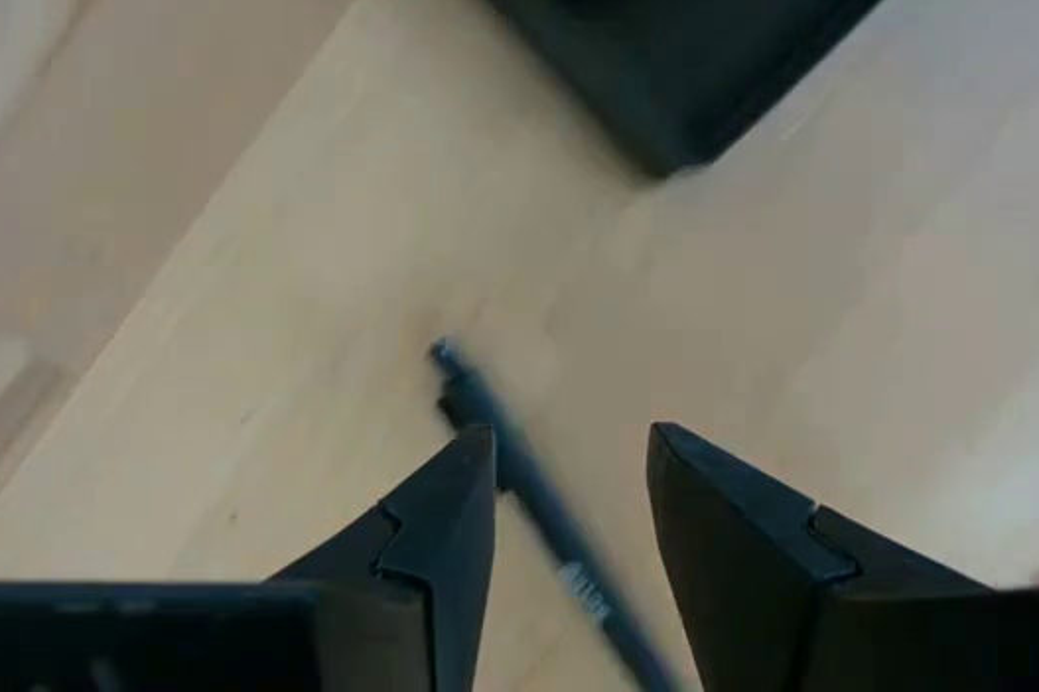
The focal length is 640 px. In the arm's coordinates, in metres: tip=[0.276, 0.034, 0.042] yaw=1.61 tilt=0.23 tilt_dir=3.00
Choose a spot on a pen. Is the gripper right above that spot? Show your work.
Pen: at (533, 503)
Where the gripper would land: (530, 395)
Gap right in the image: about 0.001 m
Gap up in the image: about -0.028 m
Image right, in the arm's axes = (cos(yaw), sin(yaw)) = (cos(1.61), sin(1.61)) = (-0.039, 0.999)
Image up, in the arm's axes = (-sin(yaw), cos(yaw)) = (-0.999, -0.039)
Move = gap right * image right + gap up * image up = 0.001 * (-0.039, 0.999) + (-0.028) * (-0.999, -0.039) = (0.028, 0.002) m
New position = tip + move = (0.276, 0.034) + (0.028, 0.002) = (0.304, 0.036) m
Length of the move = sqrt(0.028^2 + 0.002^2) = 0.028 m
Lined up (within 0.02 m)? 0.028 >= 0.02, so no
